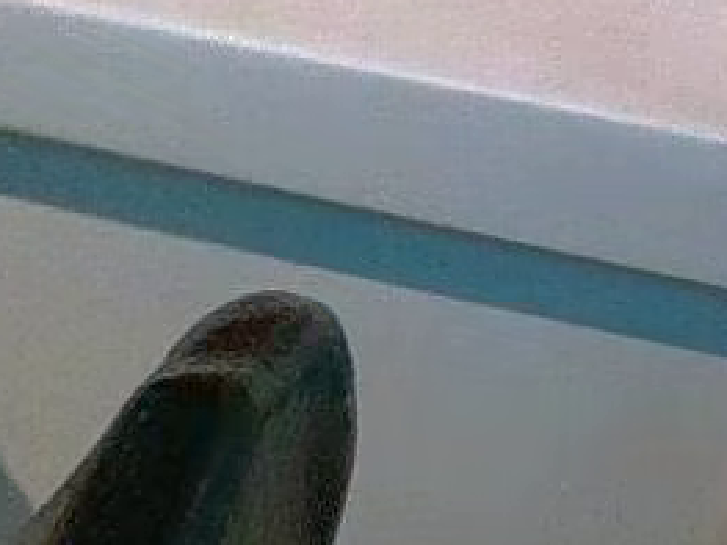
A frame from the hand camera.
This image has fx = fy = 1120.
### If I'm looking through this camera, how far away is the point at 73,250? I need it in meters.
Around 0.298 m.

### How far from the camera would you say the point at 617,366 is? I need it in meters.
The depth is 0.251 m.

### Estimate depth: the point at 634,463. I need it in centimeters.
Depth: 27.1 cm.

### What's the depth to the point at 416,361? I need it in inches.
It's about 10.9 in away.

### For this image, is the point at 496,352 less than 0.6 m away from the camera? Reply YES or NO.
YES

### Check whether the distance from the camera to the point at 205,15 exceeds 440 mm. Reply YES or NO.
NO

